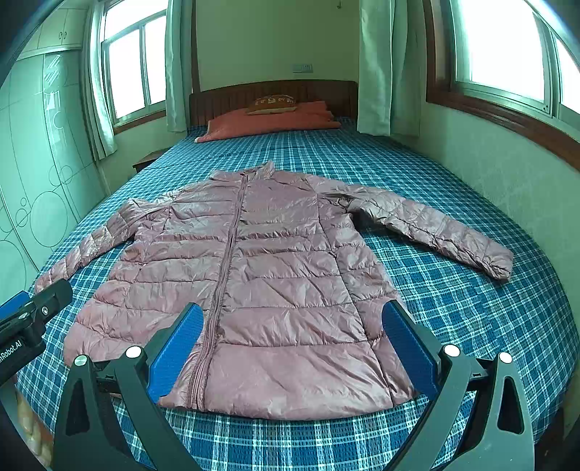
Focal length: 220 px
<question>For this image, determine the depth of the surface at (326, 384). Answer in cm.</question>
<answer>18.5 cm</answer>
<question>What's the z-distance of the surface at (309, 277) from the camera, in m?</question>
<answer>0.314 m</answer>
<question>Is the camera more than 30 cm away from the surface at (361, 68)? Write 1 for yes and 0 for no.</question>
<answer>1</answer>
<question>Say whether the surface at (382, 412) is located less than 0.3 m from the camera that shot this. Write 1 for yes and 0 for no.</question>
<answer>1</answer>
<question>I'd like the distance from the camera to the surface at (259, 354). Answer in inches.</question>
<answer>8.5 in</answer>
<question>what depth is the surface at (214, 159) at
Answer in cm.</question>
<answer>90.3 cm</answer>
